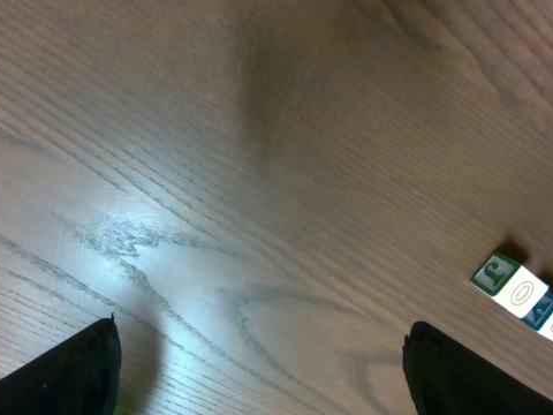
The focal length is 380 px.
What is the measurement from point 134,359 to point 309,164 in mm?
190

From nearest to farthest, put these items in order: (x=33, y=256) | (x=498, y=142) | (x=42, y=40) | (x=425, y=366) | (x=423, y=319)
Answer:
(x=425, y=366) < (x=42, y=40) < (x=33, y=256) < (x=498, y=142) < (x=423, y=319)

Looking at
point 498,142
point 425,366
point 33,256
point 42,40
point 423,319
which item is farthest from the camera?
point 423,319

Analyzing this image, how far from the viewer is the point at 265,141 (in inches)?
9.76

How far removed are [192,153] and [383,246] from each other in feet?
0.49

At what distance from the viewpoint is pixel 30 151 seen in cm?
22.9

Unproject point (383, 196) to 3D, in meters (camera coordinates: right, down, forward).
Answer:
(0.075, -0.008, 0.268)

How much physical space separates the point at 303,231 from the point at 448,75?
5.67 inches

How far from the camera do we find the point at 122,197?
244mm

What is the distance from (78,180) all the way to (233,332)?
151 mm

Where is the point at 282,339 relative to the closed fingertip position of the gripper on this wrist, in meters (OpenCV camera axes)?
(0.009, 0.066, 0.188)

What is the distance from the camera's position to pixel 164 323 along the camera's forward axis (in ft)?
0.88

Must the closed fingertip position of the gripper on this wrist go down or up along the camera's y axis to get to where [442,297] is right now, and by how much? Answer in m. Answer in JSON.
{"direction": "down", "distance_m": 0.036}

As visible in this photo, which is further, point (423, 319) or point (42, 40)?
point (423, 319)

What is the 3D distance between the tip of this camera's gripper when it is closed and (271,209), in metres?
0.17

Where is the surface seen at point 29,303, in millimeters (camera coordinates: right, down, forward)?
(-172, 67, 251)

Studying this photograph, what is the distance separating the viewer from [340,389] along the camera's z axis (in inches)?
11.81

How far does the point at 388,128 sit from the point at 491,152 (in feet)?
0.26

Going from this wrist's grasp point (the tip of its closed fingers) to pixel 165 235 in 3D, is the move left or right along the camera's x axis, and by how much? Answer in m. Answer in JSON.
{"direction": "left", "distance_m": 0.072}

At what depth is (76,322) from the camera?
0.26m

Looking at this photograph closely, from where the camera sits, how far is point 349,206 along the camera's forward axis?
0.27m

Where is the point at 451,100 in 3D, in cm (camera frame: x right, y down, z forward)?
(11.9, -7.3, 26.0)

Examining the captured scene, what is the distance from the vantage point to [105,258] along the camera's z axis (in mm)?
251

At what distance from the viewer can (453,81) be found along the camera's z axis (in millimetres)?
257

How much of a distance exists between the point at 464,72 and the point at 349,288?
0.17 meters

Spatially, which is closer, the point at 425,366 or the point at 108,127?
the point at 425,366
